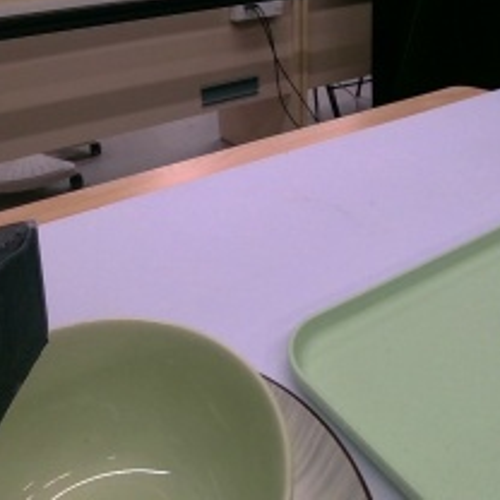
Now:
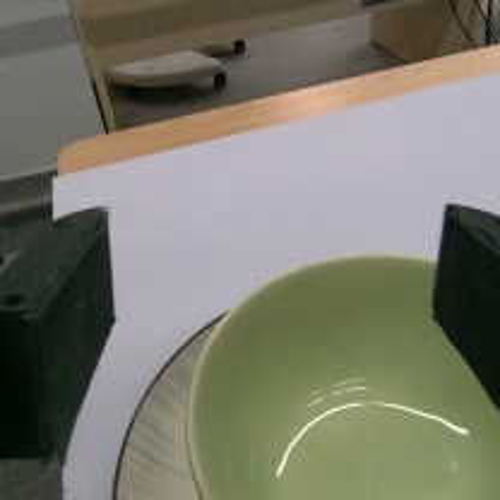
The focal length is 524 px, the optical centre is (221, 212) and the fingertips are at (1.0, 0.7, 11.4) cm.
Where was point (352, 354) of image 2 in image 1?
[93, 428]
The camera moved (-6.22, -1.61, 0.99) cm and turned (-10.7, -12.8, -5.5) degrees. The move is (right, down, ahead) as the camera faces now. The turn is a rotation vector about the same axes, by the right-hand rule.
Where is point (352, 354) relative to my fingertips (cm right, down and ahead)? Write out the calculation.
In image 1: (93, 428)
Lens distortion: small
Without the rotation = (93, 428) rotated by (10.7, 12.8, 5.5) degrees = (202, 309)
Parallax in x = 202 - 352 = -150 px
Pixels from centre = 202 - 221 = -19 px
Depth = (focal length * move right - pixels from centre * move ahead) / parallax = (524 * (-6.22) - (-19) * 0.99) / (-150) = (-3259.28 - (-18.81)) / (-150) = -3240.47 / (-150) = 21.6 cm
Right of the camera = (x - centre x) * depth / focal length = (352 - 221) * 21.6 / 524 = 5.4 cm
Down from the camera = (y - centre y) * depth / focal length = (354 - 212) * 21.6 / 524 = 5.9 cm
Offset = (right, down, depth) - fingertips = (5.4, 5.9, 21.6) - (1.0, 0.7, 11.4) = (4.4, 5.2, 10.2) cm
Between the fingers? no
